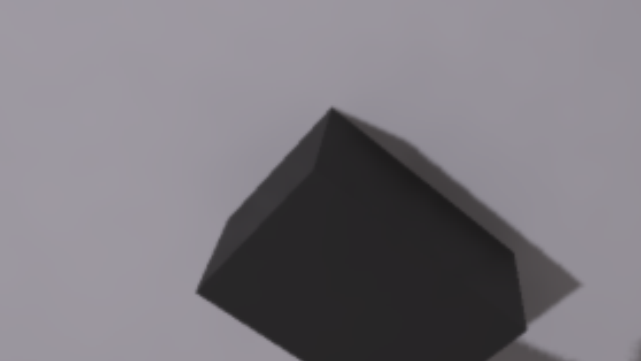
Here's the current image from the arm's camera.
Question: Does the block at (366, 272) or point (159, 346) sit farther from the camera? Answer in JSON.
Answer: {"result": "point (159, 346)"}

Question: distance from camera to point (469, 279)? Report lengths in centimeters. Answer in JSON.
Answer: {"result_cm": 16.0}

Question: the camera and point (125, 44) more than 40 cm apart? Answer in JSON.
Answer: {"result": false}

Question: How far does point (272, 125) lie from the point of view of this shot? Report lengths in centimeters. Answer in JSON.
Answer: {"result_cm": 17.9}

Question: Judging from the image, how far is point (125, 44) from the block at (366, 272)? Report lengths in centimeters. Answer in JSON.
Answer: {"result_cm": 7.8}

Question: Quick check: how far is point (272, 125) from point (159, 346)? Report lengths in centimeters. Answer in JSON.
Answer: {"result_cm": 8.7}

